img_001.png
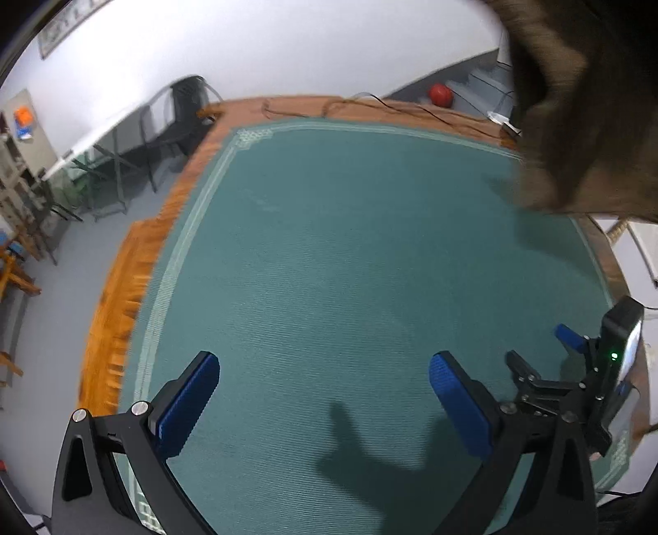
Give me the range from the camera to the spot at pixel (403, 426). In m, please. Close to 0.183 meters.
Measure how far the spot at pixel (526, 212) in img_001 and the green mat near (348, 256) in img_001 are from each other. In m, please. Looks like 0.298 meters.
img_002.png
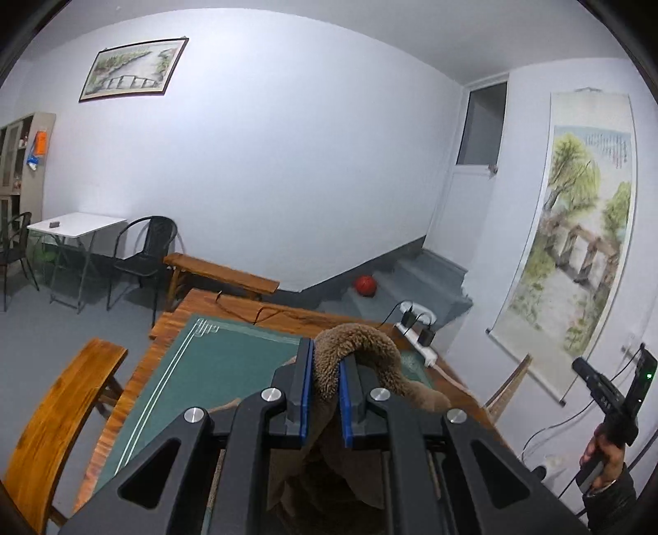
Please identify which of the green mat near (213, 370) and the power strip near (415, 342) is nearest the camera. Should be the green mat.
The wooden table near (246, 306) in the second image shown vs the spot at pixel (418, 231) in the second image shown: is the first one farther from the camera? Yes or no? No.
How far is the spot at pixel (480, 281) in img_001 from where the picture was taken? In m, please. About 0.242 meters from the camera.
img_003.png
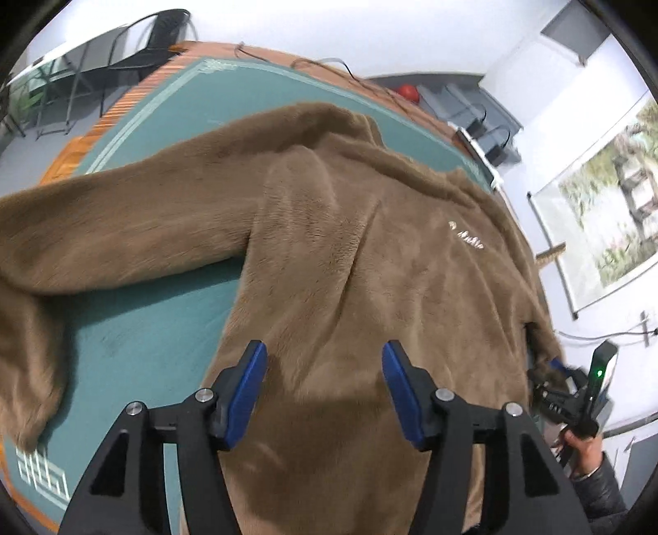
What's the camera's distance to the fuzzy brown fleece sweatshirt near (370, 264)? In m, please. 0.201 meters.
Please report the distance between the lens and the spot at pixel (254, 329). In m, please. It's 0.144 meters away.
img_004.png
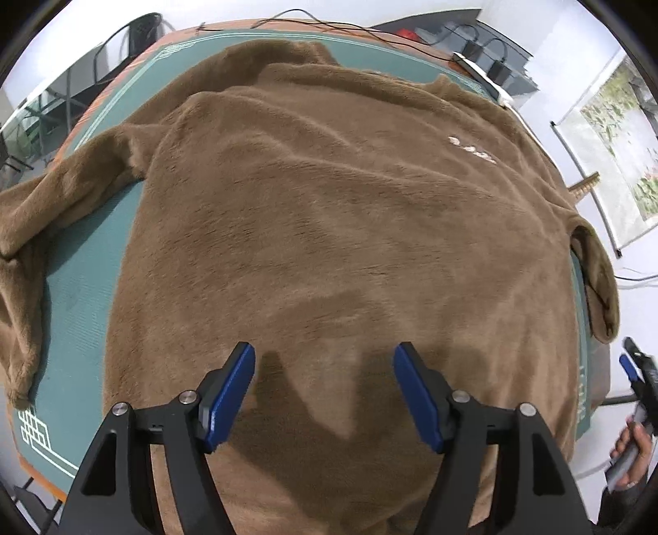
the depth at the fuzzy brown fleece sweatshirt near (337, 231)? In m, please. It's roughly 0.155 meters from the lens.
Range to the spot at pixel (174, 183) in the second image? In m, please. I'd say 1.800 meters.
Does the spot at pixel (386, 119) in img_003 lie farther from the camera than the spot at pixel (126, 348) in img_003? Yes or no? Yes.
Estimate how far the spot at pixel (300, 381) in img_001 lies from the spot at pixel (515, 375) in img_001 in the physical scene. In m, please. I'd say 0.213 meters.
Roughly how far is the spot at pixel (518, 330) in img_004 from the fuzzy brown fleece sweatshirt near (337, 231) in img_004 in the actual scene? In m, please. I get 0.173 meters.
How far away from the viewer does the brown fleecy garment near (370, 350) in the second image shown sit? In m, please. 0.109 meters.
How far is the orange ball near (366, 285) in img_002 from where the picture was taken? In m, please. 2.331 meters from the camera.
